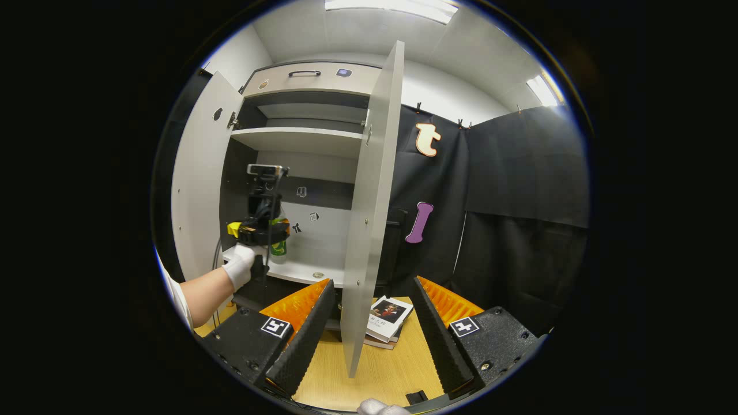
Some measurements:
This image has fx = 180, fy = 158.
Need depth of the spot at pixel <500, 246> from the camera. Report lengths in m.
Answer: 0.786
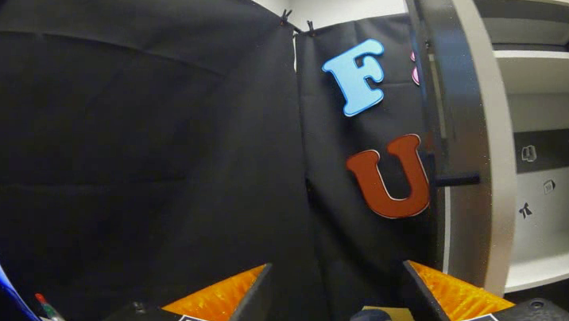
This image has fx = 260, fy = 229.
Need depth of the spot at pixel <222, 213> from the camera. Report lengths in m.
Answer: 0.788
